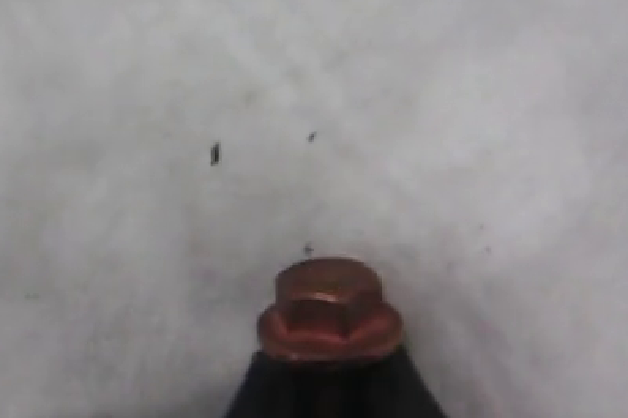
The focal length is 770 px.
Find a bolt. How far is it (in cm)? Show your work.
Pixel: (330, 314)
Edges: (265, 310), (396, 310)
Apparent size = 396 - 265 = 131 px
True size ≈ 1.8 cm
Distance from the camera = focal length · true size / apparent size = 770 · 1.8 / 131 = 10.6 cm
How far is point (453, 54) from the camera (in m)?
0.11
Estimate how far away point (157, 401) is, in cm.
11.4
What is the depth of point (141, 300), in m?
0.11
